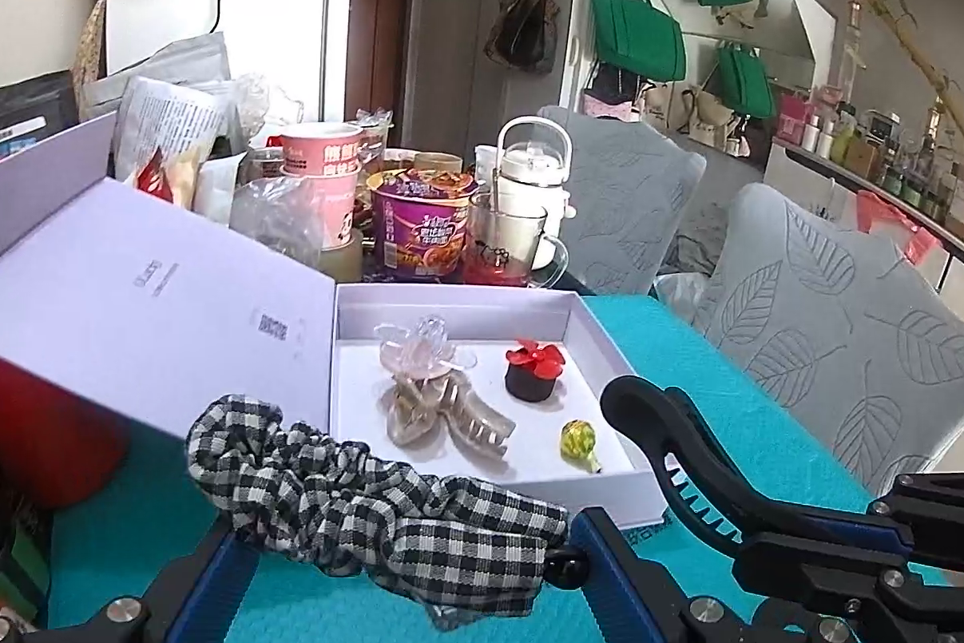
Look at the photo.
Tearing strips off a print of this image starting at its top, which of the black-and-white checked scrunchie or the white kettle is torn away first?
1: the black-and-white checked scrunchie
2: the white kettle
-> 2: the white kettle
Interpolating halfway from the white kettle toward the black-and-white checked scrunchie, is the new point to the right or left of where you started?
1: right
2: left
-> 2: left
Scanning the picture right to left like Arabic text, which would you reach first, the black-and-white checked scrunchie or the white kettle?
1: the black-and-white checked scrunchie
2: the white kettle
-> 2: the white kettle
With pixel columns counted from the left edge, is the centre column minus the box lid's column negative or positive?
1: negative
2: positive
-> 2: positive
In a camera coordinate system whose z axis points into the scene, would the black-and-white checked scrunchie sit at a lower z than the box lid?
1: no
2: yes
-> 2: yes
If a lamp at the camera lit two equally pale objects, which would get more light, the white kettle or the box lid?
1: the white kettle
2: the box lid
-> 2: the box lid
